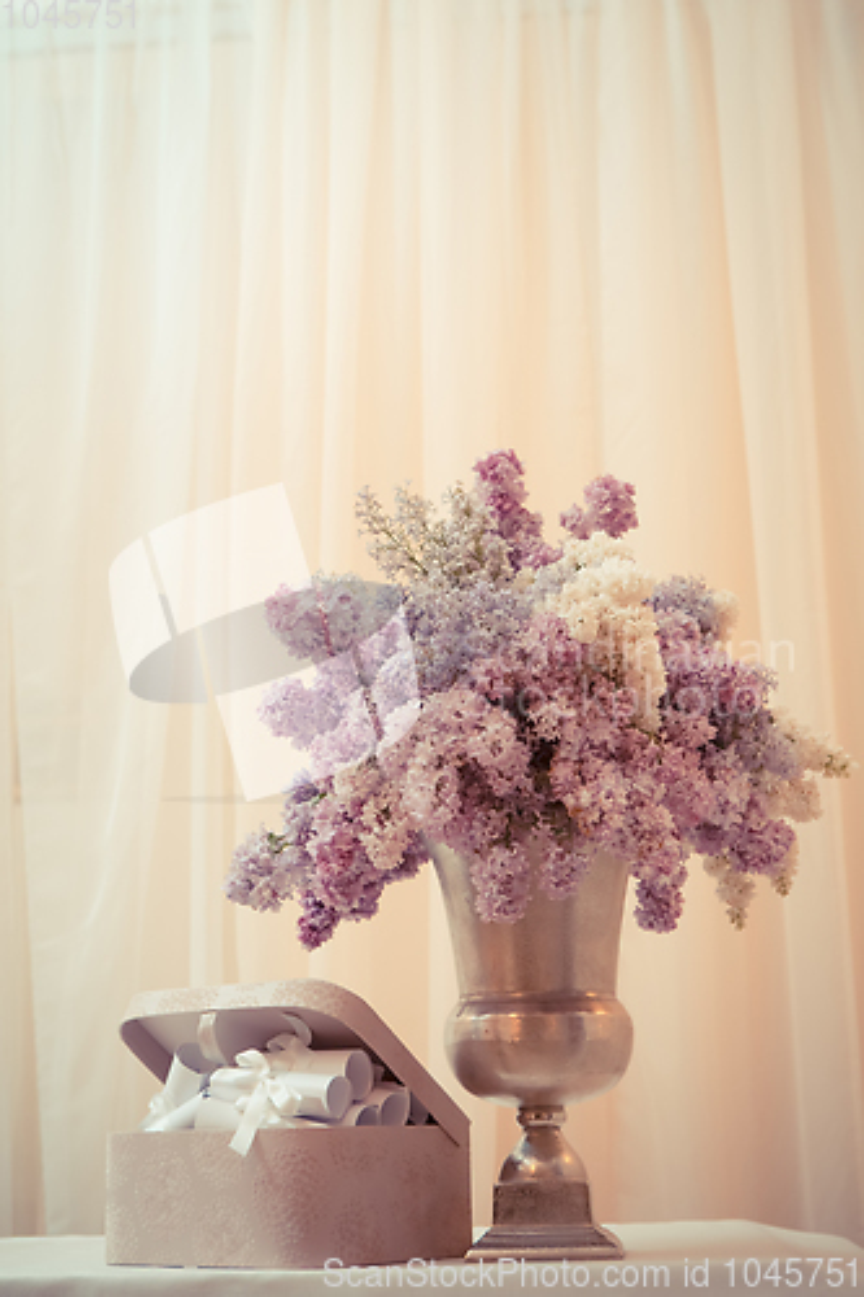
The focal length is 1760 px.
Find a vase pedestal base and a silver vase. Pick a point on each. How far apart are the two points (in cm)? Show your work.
Vase pedestal base: at (543, 1225), depth ≈ 156.7 cm
Silver vase: at (538, 1046), depth ≈ 155.8 cm
Gap across the image ≈ 16.2 cm
Depth gap = 156.7 - 155.8 = 0.9 cm
Total distance = √(gap across the image² + depth gap²) = √(16.2² + 0.9²) = 16.2 cm
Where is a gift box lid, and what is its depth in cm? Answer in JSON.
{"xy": [273, 1018], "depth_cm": 155.2}
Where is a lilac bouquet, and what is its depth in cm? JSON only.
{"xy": [522, 717], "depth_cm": 156.3}
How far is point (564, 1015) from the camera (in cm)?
156.5
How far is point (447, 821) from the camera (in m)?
1.499
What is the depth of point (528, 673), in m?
1.544
